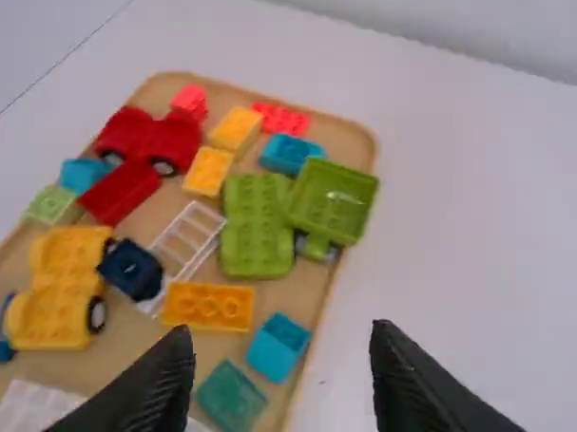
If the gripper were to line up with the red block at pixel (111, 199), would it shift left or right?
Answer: Left.
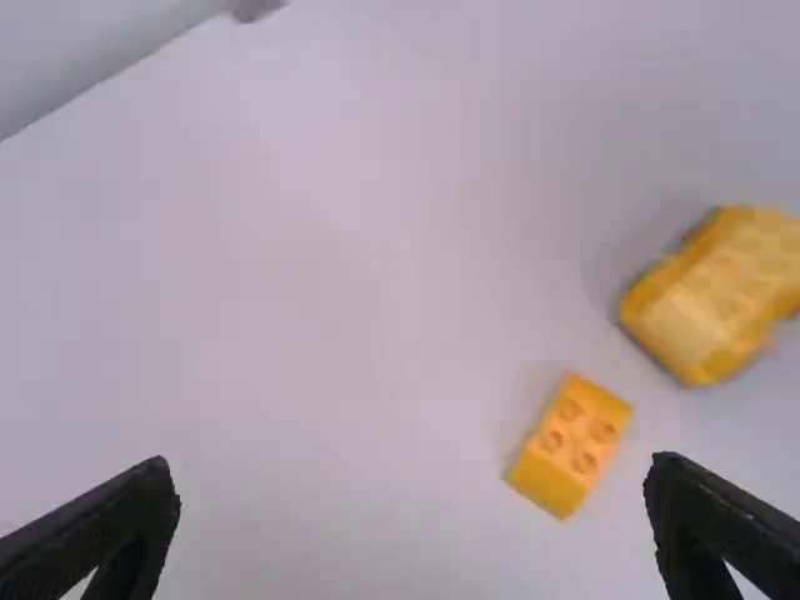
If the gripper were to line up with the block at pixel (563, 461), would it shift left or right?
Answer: Right.
